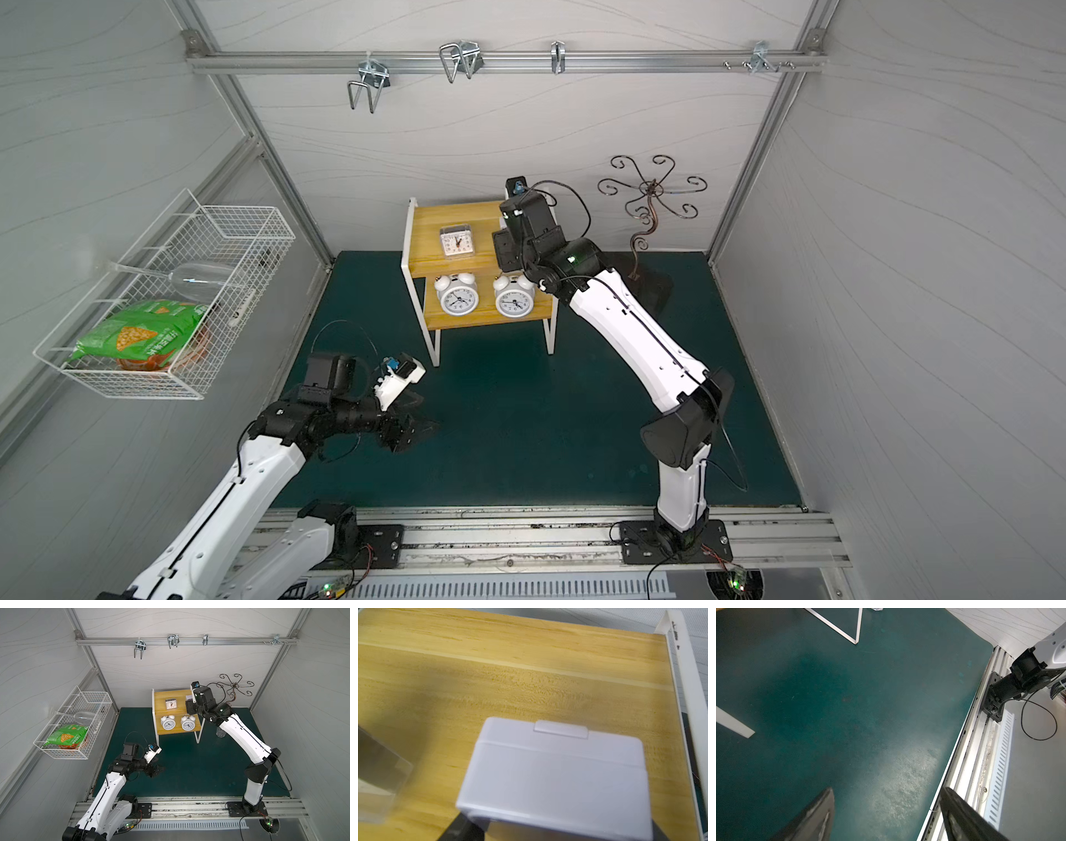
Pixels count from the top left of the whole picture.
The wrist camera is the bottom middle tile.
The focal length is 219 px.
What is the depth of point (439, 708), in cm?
15.2
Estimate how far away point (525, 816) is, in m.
0.067
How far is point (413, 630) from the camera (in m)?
0.195
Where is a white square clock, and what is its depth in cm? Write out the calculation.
Position in the image: (555, 780)
Edge pixels: (467, 769), (650, 806)
Span in the image = √((650 - 467)² + (806 - 769)²) = 187 px
Actual span ≈ 6.1 cm
Depth = focal length × actual span / span in the image = 219 × 6.1 / 187 = 7.1 cm
